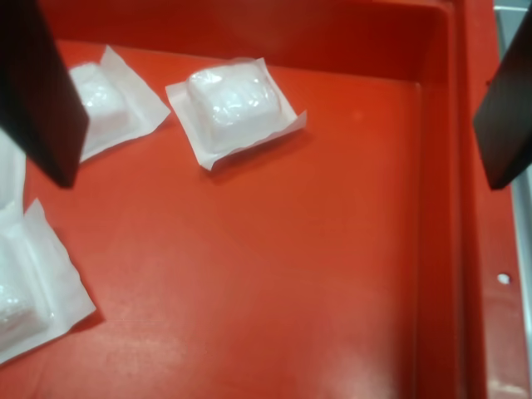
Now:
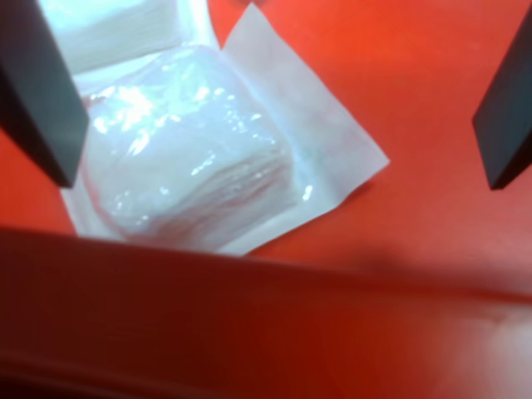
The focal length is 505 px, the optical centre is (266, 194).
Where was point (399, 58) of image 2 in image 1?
[136, 229]
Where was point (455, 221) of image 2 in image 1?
[130, 345]
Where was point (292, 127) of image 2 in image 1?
[47, 281]
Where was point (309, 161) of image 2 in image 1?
[53, 304]
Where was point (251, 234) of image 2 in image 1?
[8, 350]
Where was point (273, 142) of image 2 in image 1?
[16, 301]
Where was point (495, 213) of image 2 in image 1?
[153, 341]
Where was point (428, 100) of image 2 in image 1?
[143, 262]
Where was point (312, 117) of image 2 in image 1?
[60, 276]
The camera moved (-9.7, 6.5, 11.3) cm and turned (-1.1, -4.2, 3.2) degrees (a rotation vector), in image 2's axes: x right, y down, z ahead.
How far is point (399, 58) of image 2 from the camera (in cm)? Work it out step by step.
Same point in image 1: (136, 229)
Lens distortion: small
Without the rotation = (136, 229) rotated by (1.1, 4.2, -3.2) degrees = (177, 225)
Disparity in x = 177 − 399 = -222 px
Pixels from centre = 177 − 266 = -89 px
Depth = (focal length × move right − pixels from centre × move ahead) / disparity = (505 × (-9.7) − (-89) × 11.3) / (-222) = (-4898.5 − (-1005.7)) / (-222) = -3892.8 / (-222) = 17.5 cm
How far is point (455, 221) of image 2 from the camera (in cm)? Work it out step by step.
Same point in image 1: (130, 345)
Lens distortion: small
Without the rotation = (130, 345) rotated by (1.1, 4.2, -3.2) degrees = (178, 338)
Disparity in x = 178 − 455 = -277 px
Pixels from centre = 178 − 266 = -88 px
Depth = (focal length × move right − pixels from centre × move ahead) / disparity = (505 × (-9.7) − (-88) × 11.3) / (-277) = (-4898.5 − (-994.4)) / (-277) = -3904.1 / (-277) = 14.1 cm
